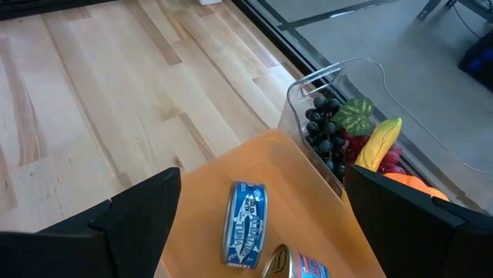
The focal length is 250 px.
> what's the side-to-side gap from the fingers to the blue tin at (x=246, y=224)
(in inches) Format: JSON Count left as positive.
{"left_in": 0.4}
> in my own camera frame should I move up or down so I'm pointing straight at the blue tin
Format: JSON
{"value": "down"}
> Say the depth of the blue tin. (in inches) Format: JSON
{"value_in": 8.8}
